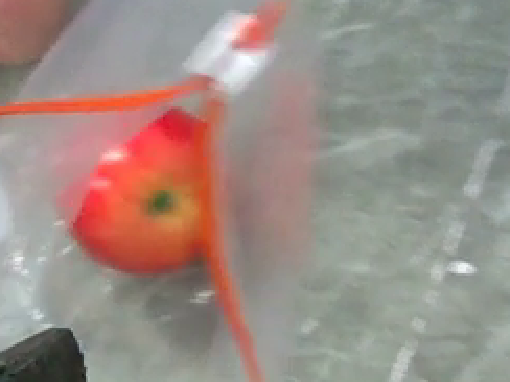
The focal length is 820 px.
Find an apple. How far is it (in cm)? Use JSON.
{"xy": [138, 216], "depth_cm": 34.0}
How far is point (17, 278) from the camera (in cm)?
44.3
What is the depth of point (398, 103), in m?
0.404
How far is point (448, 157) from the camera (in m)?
0.384
